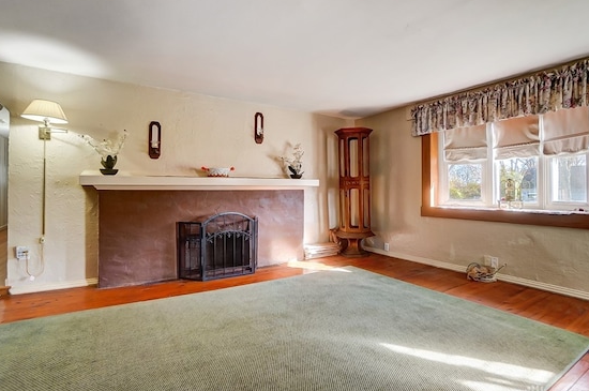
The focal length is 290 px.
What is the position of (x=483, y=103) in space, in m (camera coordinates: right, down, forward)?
(2.25, -1.10, 3.44)

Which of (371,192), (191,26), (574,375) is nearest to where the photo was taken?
(574,375)

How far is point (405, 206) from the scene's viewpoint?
4505 mm

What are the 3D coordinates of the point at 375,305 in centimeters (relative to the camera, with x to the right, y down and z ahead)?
(73, 99, 268)

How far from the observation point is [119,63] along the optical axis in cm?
289

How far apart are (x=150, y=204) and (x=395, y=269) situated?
10.6 ft

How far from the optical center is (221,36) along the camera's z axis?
2.35 m

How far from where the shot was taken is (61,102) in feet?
10.3

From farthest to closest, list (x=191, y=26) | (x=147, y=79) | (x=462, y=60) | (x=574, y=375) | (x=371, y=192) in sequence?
(x=371, y=192)
(x=147, y=79)
(x=462, y=60)
(x=191, y=26)
(x=574, y=375)

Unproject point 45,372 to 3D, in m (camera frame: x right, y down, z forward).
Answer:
(-1.40, 0.99, 1.69)

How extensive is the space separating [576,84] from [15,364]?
16.0ft

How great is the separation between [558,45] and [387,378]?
3.01 meters

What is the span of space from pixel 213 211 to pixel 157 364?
222 cm

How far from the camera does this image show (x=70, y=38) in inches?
93.8

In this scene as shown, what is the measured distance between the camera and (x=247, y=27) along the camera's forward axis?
2.20 metres

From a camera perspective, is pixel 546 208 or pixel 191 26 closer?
pixel 191 26

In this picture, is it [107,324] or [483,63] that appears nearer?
[107,324]

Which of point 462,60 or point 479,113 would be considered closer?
point 462,60

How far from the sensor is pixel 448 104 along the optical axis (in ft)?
12.4

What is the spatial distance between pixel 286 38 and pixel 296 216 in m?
2.65

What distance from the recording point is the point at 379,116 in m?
4.87

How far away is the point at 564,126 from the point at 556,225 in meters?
1.02

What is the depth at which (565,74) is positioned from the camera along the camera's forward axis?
109 inches
